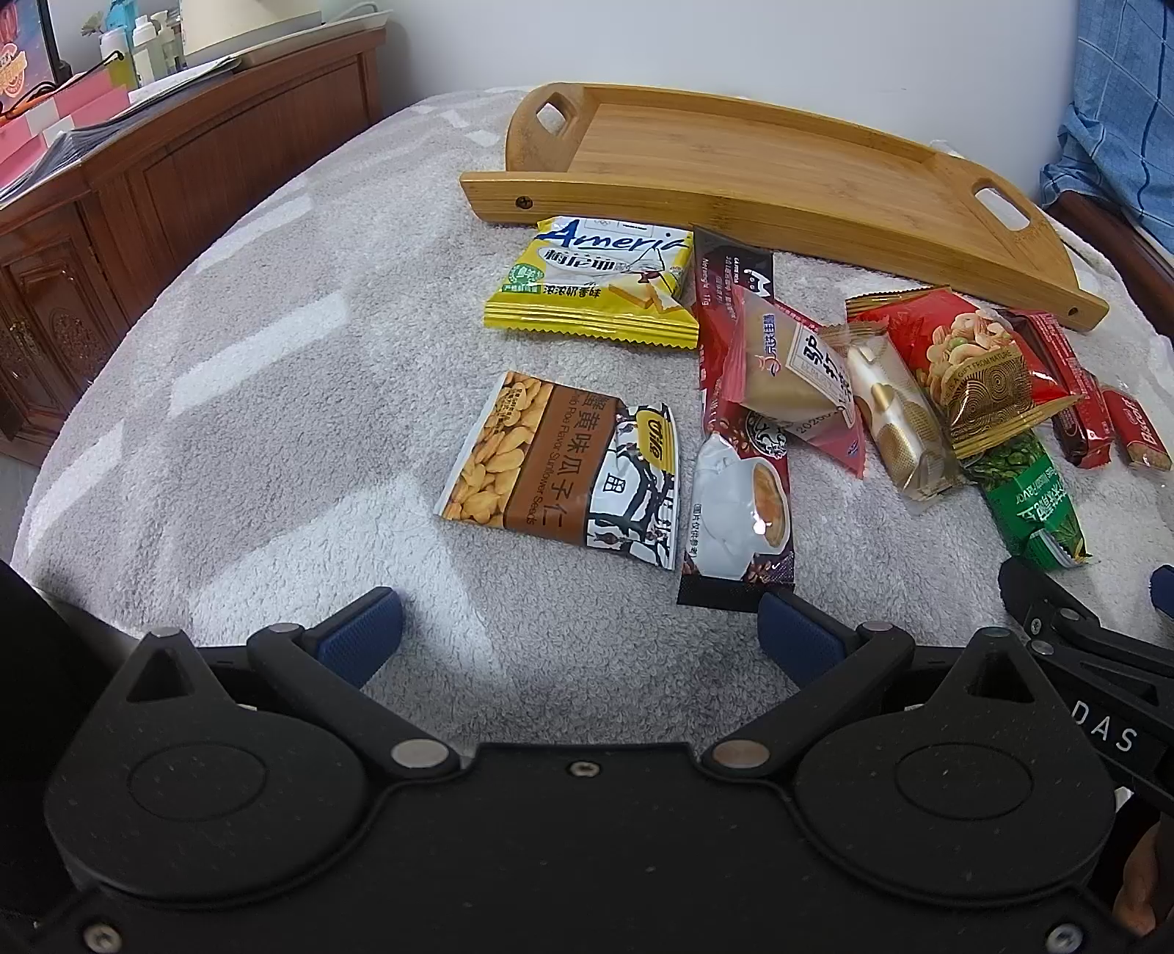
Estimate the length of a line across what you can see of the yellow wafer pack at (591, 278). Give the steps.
Actual size ≈ 6.4 cm
Edges: (510, 269), (682, 289)
Size in the image = √((682 - 510)² + (289 - 269)²) = 173 px
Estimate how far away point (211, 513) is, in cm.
16.4
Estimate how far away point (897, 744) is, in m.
0.055
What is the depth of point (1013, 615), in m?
0.132
